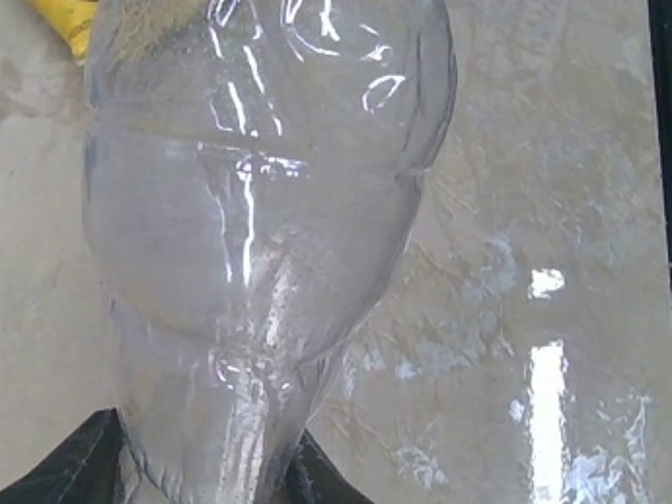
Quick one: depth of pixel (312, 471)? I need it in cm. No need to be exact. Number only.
11

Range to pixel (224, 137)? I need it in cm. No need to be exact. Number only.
10

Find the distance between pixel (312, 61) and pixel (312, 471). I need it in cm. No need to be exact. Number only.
6

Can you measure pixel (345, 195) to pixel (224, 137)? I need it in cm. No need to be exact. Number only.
2

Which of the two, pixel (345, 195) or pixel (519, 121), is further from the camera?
pixel (519, 121)

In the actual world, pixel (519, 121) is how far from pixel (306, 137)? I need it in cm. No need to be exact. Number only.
35

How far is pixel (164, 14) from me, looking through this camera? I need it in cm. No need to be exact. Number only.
10

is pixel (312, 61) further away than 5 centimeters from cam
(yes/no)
yes

